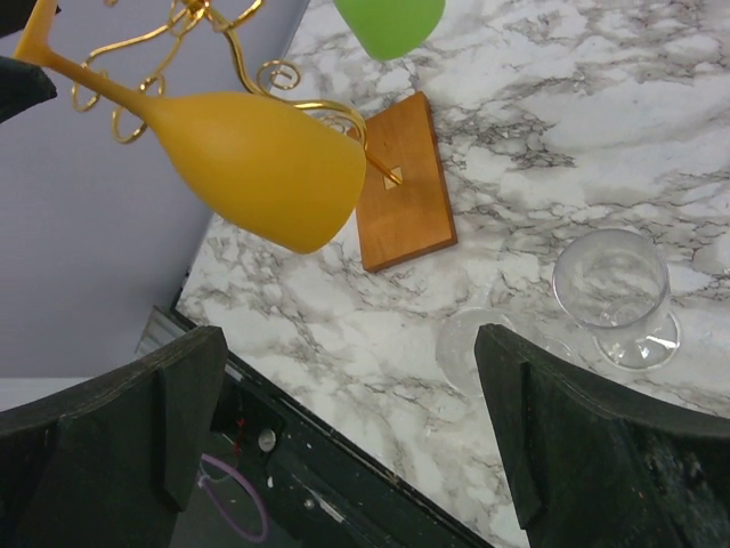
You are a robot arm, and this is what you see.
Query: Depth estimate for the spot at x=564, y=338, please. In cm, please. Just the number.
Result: 42.8
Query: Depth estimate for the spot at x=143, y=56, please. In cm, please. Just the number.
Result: 67.6
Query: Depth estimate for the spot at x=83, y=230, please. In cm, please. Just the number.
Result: 68.9
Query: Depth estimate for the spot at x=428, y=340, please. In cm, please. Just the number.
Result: 50.5
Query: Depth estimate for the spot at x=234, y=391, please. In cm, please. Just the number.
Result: 63.3
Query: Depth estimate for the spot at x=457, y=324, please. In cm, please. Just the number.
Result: 48.8
